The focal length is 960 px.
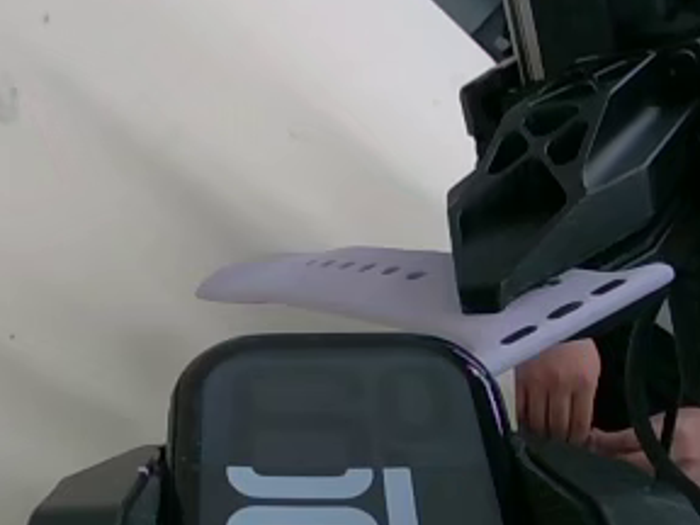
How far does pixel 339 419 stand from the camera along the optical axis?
98 mm

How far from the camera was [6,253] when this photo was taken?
231 millimetres

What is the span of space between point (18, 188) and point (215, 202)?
73mm

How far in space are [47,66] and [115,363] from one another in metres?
0.104

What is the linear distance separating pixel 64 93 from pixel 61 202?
0.045 meters

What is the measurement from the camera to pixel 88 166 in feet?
0.899

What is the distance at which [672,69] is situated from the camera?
16.6cm

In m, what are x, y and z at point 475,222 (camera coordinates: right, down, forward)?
(0.017, -0.005, 0.138)

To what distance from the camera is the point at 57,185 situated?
10.24 inches

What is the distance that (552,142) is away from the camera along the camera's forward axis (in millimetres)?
141

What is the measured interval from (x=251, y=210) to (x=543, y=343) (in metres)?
0.205

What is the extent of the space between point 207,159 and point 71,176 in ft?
0.206

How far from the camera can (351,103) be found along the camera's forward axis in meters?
0.424

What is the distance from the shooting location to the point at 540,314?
12.9cm

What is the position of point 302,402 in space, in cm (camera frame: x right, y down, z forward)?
(-0.5, 1.5, 9.9)

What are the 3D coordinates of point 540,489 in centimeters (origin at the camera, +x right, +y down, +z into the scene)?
(1.7, 2.1, 8.7)

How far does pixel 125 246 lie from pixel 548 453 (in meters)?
0.191

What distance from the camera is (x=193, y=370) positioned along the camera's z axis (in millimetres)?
103
